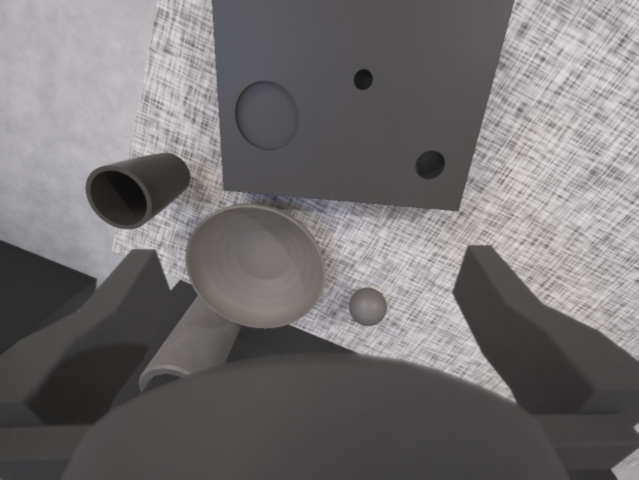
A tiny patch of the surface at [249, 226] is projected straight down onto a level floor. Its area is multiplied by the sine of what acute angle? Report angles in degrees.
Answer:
67
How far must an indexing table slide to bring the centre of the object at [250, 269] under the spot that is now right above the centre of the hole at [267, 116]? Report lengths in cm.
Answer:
14.0
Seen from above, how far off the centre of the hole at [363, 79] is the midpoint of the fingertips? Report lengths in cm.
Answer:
6.3
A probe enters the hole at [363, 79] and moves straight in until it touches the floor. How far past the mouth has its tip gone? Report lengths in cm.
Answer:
2.4
